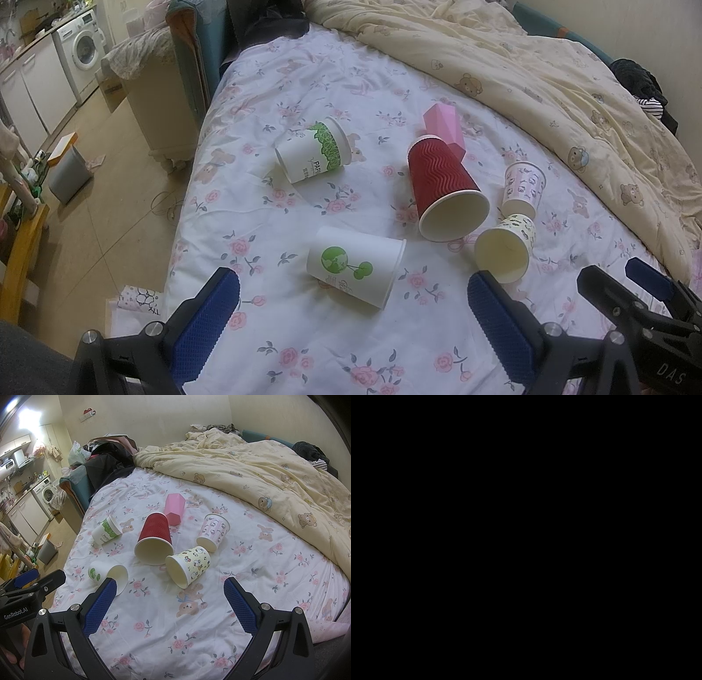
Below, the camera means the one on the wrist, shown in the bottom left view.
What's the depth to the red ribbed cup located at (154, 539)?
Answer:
Approx. 270 millimeters
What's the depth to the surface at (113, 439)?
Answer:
Approx. 974 millimeters
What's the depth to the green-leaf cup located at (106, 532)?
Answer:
Approx. 365 millimeters
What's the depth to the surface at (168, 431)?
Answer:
Approx. 1217 millimeters
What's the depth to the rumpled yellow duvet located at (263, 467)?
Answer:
Approx. 457 millimeters
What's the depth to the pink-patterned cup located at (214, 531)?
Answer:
Approx. 290 millimeters
